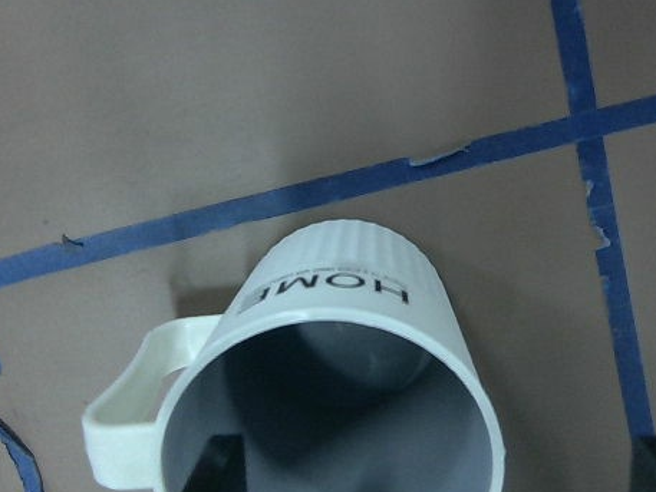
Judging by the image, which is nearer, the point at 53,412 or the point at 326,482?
the point at 326,482

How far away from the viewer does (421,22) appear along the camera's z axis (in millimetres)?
219

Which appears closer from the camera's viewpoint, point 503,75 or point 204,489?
point 204,489

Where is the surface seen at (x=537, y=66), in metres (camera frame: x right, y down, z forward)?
(0.072, -0.061, 0.220)

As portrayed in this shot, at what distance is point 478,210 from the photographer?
235 millimetres

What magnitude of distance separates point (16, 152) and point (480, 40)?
16.5 centimetres

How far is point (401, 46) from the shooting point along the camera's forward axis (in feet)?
0.728

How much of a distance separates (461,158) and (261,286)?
9.0cm

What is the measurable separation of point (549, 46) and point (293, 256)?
11.2 cm

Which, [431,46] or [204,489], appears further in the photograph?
[431,46]

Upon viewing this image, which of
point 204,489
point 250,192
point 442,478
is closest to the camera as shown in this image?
point 204,489

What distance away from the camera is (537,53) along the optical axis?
0.719 feet

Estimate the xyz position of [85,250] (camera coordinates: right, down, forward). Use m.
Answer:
(-0.087, 0.001, 0.249)

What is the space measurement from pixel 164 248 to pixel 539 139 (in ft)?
0.458

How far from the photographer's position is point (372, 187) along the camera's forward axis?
23.6 centimetres

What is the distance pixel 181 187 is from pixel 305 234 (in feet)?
0.159

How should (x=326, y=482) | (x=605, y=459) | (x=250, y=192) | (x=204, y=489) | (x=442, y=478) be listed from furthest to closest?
(x=605, y=459) → (x=250, y=192) → (x=326, y=482) → (x=442, y=478) → (x=204, y=489)

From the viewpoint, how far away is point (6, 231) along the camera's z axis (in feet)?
0.818

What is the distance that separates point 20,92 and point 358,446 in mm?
167

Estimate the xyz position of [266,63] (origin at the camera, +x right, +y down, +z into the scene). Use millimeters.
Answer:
(-21, -62, 226)

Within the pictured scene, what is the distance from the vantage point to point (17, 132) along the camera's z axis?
0.239m

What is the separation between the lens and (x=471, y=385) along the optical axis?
0.499ft

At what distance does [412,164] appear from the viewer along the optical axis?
232mm
